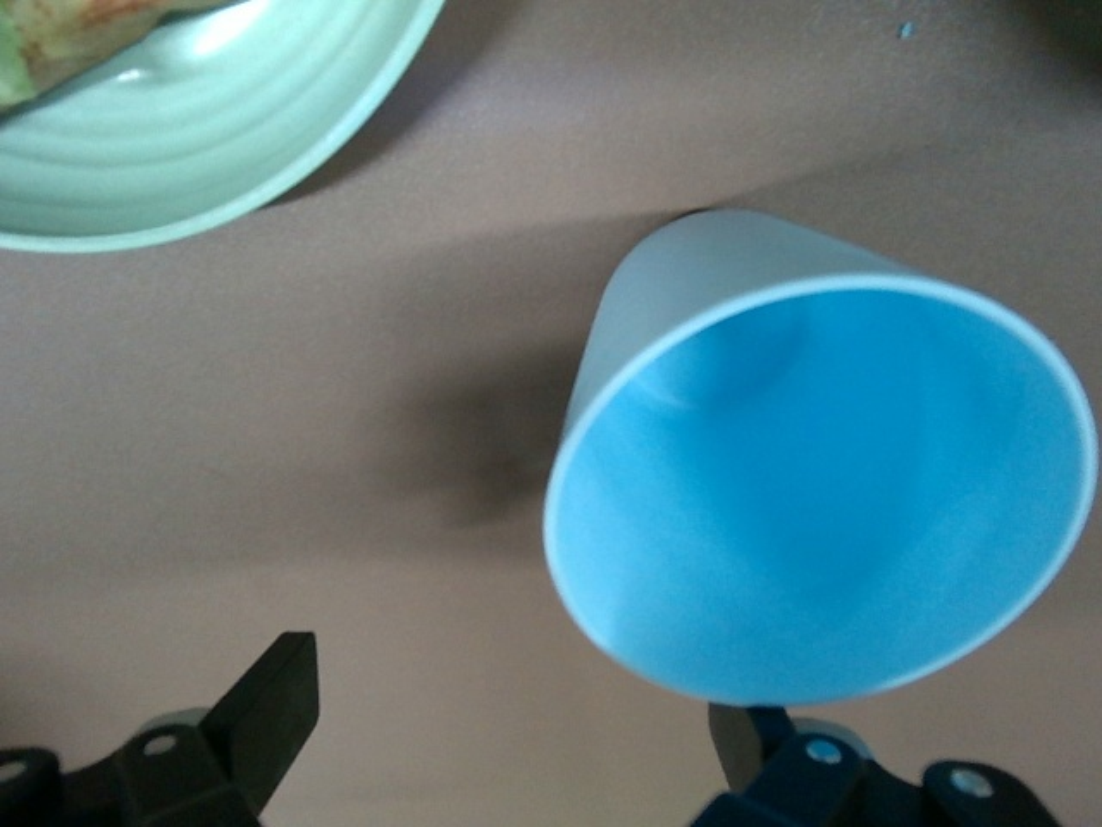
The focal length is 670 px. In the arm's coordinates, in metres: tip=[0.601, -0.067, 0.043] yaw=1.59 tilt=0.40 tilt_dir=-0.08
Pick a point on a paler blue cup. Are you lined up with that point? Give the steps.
Paler blue cup: at (823, 474)
Spot straight below the gripper: (529, 544)
Gap right in the picture ≈ 0.071 m
Gap up in the picture ≈ 0.051 m
Picture right, in the arm's axes = (cos(yaw), sin(yaw)) = (cos(1.59), sin(1.59)) = (-0.019, 1.000)
Picture up, in the arm's axes = (-sin(yaw), cos(yaw)) = (-1.000, -0.019)
Move = gap right * picture right + gap up * picture up = 0.071 * (-0.019, 1.000) + 0.051 * (-1.000, -0.019) = (-0.052, 0.070) m
Target = tip + move = (0.601, -0.067) + (-0.052, 0.070) = (0.549, 0.003) m
Distance to move = sqrt((-0.052)^2 + 0.070^2) = 0.087 m
Lined up (within 0.02 m)? 0.087 >= 0.02, so no
